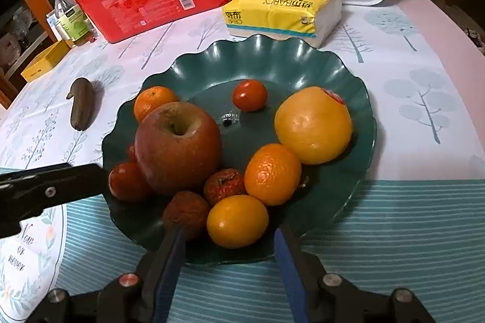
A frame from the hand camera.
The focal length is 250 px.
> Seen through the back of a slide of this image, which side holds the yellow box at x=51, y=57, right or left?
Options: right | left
right
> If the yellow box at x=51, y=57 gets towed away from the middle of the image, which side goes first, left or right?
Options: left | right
left
